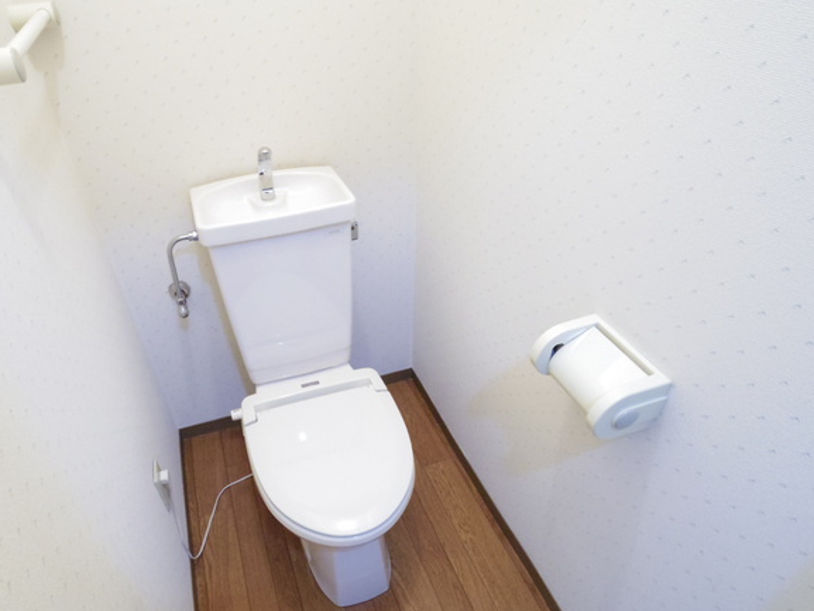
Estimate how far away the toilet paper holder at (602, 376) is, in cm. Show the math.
Edges: (552, 327), (651, 426)
Physical size: about 21.4 cm
Size in pixels = sqrt((651 - 552)^2 + (426 - 327)^2) = 140 px
Focal length: about 510 px
Distance = focal length * physical size / size in pixels = 510 * 21.4 / 140 = 78.0 cm
